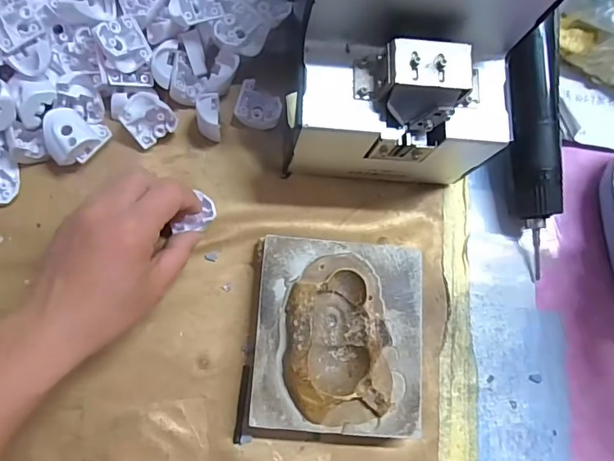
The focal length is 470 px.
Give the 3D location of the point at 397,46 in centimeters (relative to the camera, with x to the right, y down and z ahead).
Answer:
(4.8, -9.9, 25.7)

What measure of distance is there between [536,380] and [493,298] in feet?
0.19

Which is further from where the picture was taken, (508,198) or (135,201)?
(508,198)

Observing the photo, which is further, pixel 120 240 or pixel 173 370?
pixel 173 370

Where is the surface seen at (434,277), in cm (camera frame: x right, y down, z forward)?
(8.7, 3.2, 33.3)

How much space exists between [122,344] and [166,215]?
3.66 inches

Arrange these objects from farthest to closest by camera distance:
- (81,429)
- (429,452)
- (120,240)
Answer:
(429,452), (81,429), (120,240)

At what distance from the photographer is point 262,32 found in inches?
12.80

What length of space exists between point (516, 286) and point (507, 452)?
0.355 ft

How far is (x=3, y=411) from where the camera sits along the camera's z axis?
21.0cm

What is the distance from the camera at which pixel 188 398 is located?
290 millimetres

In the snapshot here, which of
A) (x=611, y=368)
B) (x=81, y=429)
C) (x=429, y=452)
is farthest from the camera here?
(x=611, y=368)

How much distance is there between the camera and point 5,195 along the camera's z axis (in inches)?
11.71

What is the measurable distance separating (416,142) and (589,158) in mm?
179

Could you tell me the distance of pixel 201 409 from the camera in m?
0.29

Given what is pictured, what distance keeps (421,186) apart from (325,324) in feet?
0.42

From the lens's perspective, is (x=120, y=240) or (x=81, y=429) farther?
(x=81, y=429)

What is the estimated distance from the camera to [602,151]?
1.236ft

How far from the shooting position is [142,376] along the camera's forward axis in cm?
28.7

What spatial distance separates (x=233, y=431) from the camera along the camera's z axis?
29.0 cm

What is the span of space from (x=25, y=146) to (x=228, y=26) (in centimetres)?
15.8

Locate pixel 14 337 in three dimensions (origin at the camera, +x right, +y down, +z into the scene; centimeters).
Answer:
(-14.4, 5.3, 22.2)

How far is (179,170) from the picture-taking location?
32.5 cm
